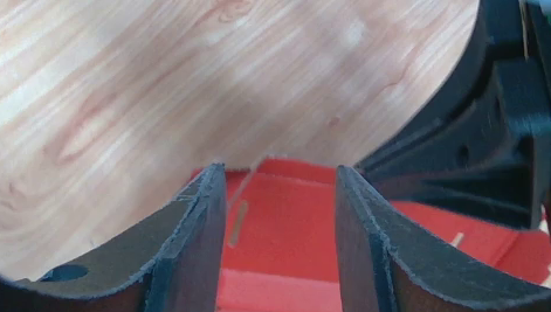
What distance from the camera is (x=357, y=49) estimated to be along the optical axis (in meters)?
0.343

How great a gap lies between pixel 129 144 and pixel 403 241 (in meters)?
0.226

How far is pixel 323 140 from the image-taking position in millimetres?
330

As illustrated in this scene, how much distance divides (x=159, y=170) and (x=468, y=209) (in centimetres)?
16.9

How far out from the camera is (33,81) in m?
0.275

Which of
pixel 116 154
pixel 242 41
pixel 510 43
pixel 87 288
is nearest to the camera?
pixel 87 288

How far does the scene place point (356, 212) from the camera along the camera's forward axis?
0.356 ft

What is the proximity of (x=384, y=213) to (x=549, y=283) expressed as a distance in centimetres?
33.9

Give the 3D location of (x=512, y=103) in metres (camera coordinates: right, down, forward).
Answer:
(0.065, -0.014, 0.136)

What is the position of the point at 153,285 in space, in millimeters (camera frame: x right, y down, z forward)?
(-16, 17, 70)

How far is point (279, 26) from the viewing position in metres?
0.325

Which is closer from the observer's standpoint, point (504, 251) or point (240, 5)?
point (504, 251)

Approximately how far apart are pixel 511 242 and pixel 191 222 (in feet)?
0.796

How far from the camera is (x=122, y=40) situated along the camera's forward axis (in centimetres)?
29.2

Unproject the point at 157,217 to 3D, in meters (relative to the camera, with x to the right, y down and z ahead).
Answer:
(-0.024, 0.012, 0.103)

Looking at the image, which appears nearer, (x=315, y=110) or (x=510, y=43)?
(x=510, y=43)

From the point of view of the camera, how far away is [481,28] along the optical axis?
0.155m

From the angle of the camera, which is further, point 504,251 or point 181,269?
point 504,251

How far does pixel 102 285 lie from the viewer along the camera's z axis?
66 millimetres

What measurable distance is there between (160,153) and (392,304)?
0.237 m

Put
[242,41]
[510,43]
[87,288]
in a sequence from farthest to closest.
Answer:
[242,41] > [510,43] > [87,288]

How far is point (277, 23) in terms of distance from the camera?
32.5 centimetres

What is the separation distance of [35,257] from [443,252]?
0.243 m
